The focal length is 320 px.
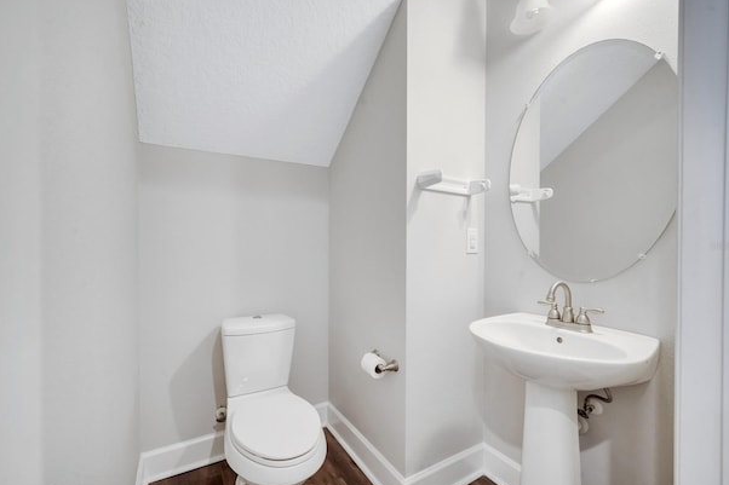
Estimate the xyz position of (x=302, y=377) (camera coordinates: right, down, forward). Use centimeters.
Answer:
(-38, 84, 195)

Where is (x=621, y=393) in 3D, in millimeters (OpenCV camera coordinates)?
(950, 560, 1165)

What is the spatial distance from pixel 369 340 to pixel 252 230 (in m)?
0.89

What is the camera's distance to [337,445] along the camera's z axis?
180cm

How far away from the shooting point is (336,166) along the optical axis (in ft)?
6.38

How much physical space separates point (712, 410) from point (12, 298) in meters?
1.02

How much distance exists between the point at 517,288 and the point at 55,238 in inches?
61.3

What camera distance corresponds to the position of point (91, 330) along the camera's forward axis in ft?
2.28

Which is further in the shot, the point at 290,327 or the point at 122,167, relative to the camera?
the point at 290,327

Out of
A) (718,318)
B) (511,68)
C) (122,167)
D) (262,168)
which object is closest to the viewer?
(718,318)

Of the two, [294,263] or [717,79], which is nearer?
[717,79]

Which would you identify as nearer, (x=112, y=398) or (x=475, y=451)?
(x=112, y=398)

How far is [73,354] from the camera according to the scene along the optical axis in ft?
1.96

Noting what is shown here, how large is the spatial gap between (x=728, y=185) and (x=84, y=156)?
3.72 ft

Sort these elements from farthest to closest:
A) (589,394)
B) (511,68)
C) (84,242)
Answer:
(511,68)
(589,394)
(84,242)

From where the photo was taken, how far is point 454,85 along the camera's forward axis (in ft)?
4.94

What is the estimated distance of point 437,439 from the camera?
144 cm

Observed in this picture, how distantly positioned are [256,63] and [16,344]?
1.39 metres

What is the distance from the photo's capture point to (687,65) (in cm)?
50

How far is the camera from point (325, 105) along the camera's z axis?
1.69 m

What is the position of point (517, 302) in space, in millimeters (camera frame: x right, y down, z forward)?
(708, 281, 1465)

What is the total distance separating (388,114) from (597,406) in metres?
1.45

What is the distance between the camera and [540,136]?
141 centimetres
